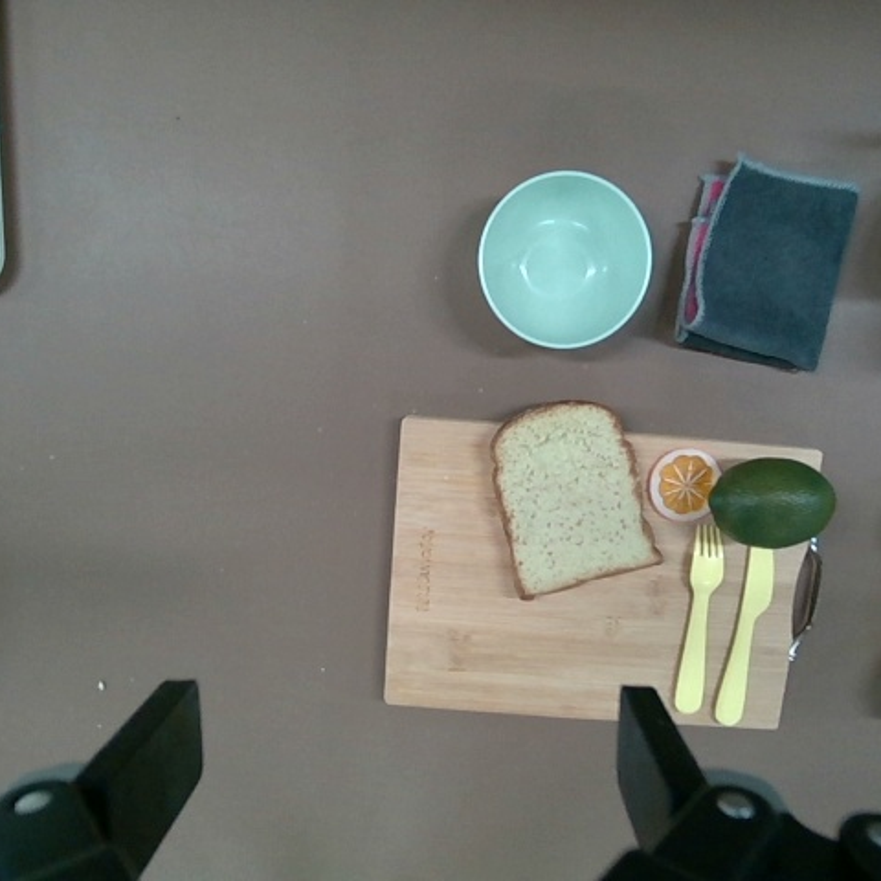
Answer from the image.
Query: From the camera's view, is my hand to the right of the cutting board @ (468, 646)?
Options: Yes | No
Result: No
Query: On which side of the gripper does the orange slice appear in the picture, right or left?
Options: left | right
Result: right
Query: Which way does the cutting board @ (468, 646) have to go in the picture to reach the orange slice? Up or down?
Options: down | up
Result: up
